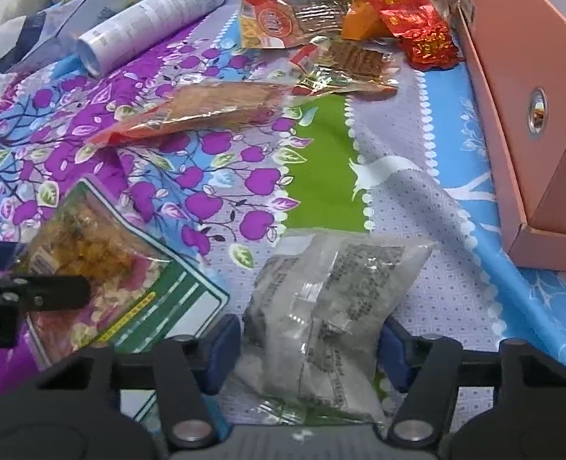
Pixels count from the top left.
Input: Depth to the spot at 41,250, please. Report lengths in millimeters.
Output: The camera sees the spot at 41,250 at a depth of 189 millimeters.
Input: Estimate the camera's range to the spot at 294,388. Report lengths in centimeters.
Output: The estimated depth of the spot at 294,388 from the camera is 11.7 centimeters.
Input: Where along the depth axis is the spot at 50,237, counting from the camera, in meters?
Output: From the viewpoint of this photo, the spot at 50,237 is 0.192 meters away.
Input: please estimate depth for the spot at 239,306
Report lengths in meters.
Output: From the lens, the spot at 239,306 is about 0.179 meters away.
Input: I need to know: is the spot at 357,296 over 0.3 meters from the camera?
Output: no
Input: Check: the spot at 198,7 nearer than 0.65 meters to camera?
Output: yes
